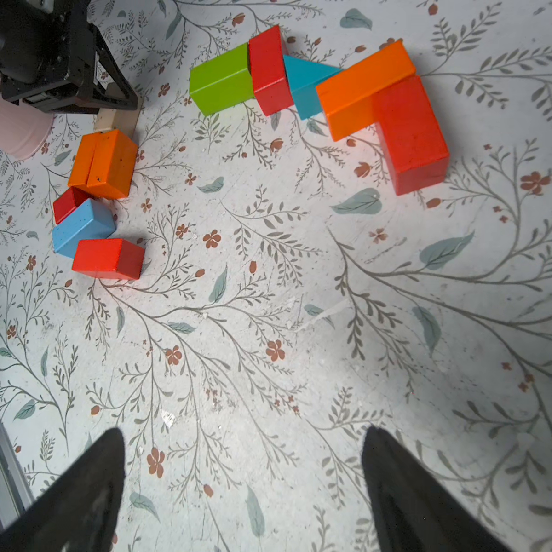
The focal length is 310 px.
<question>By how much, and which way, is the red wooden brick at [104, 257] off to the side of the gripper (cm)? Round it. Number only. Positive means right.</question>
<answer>-13</answer>
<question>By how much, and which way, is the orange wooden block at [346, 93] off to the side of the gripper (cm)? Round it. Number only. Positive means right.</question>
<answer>+7</answer>
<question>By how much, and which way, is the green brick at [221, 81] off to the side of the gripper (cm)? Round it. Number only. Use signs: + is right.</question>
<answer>-3</answer>
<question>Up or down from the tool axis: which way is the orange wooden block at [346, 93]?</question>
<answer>up</answer>
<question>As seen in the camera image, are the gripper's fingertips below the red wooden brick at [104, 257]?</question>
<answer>yes</answer>
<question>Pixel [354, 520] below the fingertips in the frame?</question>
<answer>yes</answer>
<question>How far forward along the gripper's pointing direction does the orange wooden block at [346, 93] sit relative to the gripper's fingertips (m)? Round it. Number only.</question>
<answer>0.18</answer>
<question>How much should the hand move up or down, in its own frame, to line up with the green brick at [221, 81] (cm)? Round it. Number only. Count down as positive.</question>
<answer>-10</answer>
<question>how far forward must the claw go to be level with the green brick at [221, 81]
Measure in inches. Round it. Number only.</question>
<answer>10</answer>
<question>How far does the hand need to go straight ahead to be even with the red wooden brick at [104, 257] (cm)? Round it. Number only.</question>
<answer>19</answer>
